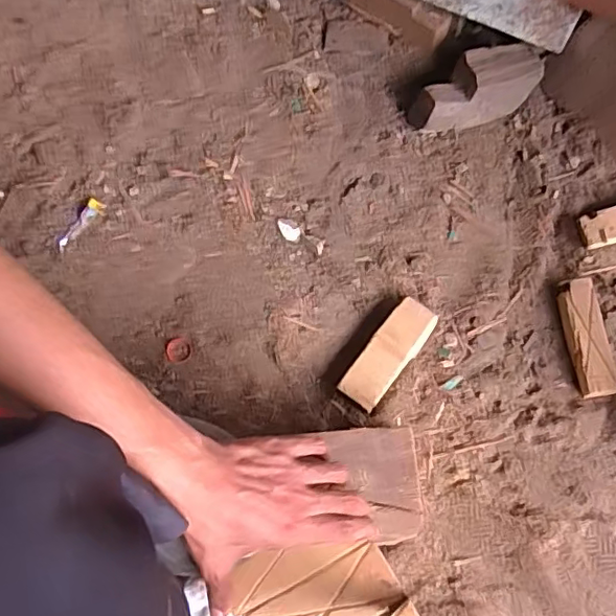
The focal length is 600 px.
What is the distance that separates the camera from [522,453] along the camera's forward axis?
24.10 inches

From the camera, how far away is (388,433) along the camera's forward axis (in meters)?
0.554

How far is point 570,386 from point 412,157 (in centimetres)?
31.3

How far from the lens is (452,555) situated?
0.589 meters

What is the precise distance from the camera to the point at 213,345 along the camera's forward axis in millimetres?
648

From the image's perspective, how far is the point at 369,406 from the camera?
616 millimetres

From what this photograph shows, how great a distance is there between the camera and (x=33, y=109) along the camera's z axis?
72.1 centimetres

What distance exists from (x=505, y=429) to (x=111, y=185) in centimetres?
50.9

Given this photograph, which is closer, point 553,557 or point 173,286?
point 553,557

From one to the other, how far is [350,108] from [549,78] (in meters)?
0.238

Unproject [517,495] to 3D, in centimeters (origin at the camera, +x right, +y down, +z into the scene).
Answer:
(21.4, 19.1, 60.1)

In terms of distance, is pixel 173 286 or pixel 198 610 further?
pixel 173 286

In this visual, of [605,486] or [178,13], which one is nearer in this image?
[605,486]

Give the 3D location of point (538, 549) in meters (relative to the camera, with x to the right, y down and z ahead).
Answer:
(0.226, 0.237, 0.575)

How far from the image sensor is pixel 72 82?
73.0cm

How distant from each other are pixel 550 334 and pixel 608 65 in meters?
0.297

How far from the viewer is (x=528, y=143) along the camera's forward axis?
0.705m

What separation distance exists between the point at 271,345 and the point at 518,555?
328mm

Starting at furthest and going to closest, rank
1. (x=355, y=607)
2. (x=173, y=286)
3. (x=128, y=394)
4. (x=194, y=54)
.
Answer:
(x=194, y=54), (x=173, y=286), (x=355, y=607), (x=128, y=394)

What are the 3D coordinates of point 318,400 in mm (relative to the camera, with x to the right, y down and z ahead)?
(11, 97, 633)

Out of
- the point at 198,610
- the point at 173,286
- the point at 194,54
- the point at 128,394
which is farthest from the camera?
the point at 194,54

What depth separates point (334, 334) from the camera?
0.656m

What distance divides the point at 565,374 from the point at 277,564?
1.185 ft
